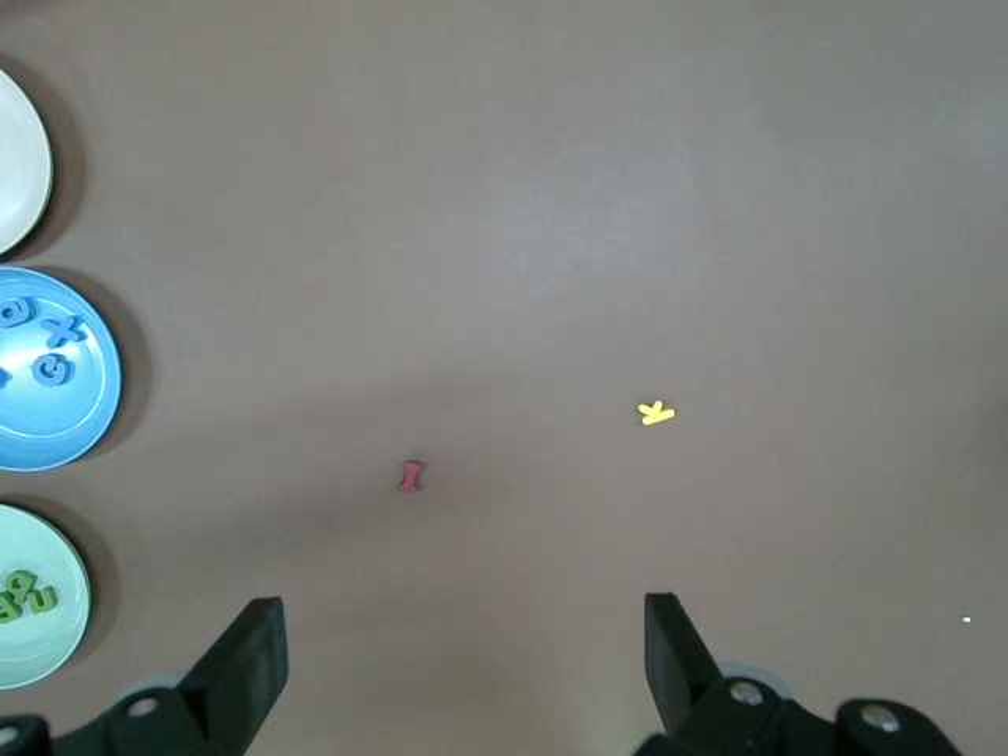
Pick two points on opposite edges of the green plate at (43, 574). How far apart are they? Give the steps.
Actual size ≈ 16.2 cm
Edge pixels: (45, 522), (45, 676)
Size in pixels = 676 − 522 = 154 px
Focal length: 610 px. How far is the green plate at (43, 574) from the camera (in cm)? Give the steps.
Distance from the camera = focal length × actual size ÷ size in pixels = 610 × 16.2 ÷ 154 = 64.2 cm
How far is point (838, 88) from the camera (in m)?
0.584
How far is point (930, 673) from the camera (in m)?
0.670
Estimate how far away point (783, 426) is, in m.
0.628
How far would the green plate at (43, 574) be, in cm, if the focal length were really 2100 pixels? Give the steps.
Distance from the camera = focal length × actual size ÷ size in pixels = 2100 × 16.2 ÷ 154 = 220.9 cm
